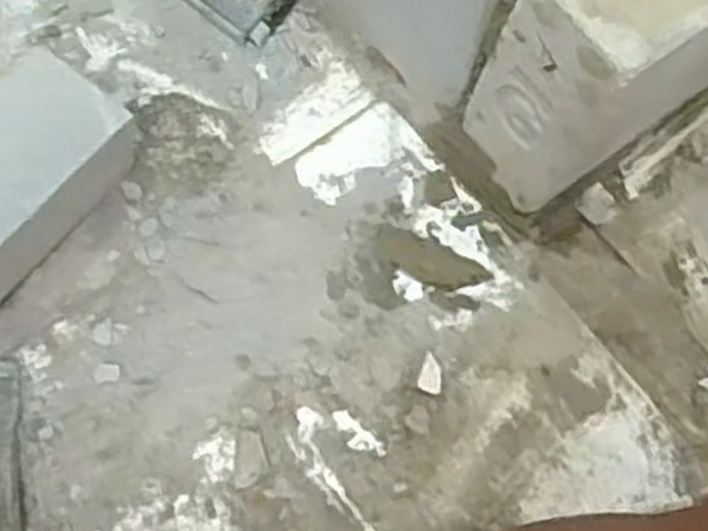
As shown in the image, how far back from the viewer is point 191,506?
56.5 centimetres

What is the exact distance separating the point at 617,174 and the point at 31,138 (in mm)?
380

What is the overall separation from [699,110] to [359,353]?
0.297 metres

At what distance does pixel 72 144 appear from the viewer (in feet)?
1.787

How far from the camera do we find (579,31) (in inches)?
17.72

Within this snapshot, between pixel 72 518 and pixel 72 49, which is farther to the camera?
pixel 72 49

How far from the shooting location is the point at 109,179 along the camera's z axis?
61.3 centimetres

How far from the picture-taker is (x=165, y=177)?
24.38 inches

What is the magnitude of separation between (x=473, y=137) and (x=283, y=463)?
23.4cm

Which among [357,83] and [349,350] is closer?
[349,350]

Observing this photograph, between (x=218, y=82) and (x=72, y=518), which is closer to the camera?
(x=72, y=518)

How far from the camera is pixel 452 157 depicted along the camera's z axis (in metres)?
0.633

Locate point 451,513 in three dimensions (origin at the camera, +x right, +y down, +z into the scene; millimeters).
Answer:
(57, 146, 573)

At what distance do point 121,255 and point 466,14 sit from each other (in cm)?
26.1

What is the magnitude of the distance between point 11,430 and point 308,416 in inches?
6.89

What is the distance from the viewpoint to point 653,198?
0.642 meters

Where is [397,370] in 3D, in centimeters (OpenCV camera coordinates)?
(2.6, 6.4, 58.6)

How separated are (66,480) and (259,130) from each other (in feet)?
0.830

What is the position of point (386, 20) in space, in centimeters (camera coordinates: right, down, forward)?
(2.1, -15.8, 61.0)

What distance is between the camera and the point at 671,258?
632mm

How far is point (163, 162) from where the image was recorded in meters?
0.623
